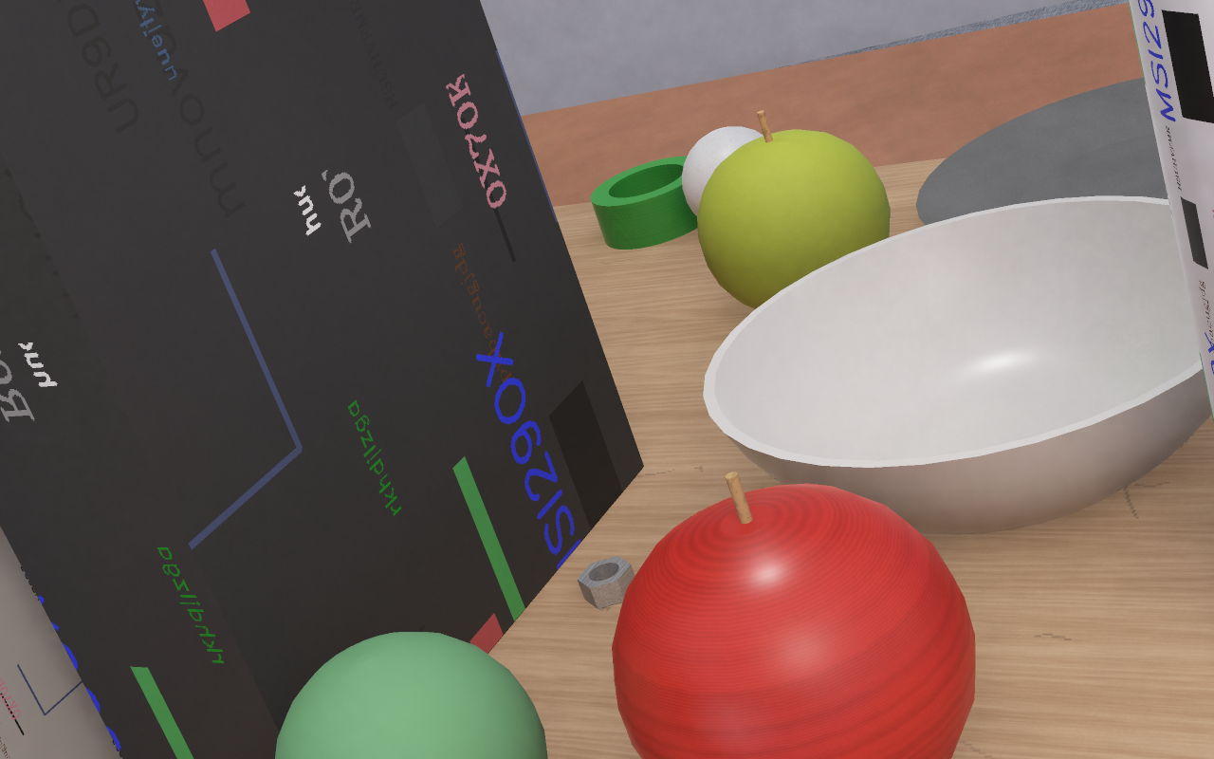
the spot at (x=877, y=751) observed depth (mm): 318
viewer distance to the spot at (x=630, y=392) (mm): 574
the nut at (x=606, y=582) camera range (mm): 454
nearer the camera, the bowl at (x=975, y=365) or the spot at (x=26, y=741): spot at (x=26, y=741)
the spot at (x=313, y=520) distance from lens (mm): 402
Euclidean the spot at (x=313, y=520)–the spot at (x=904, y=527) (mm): 139
